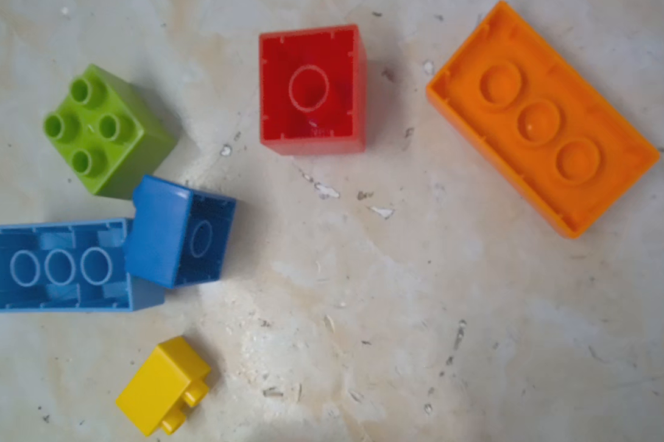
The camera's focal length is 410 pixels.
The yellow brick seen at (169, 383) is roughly 2cm across.
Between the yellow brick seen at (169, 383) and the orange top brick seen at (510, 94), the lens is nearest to the orange top brick.
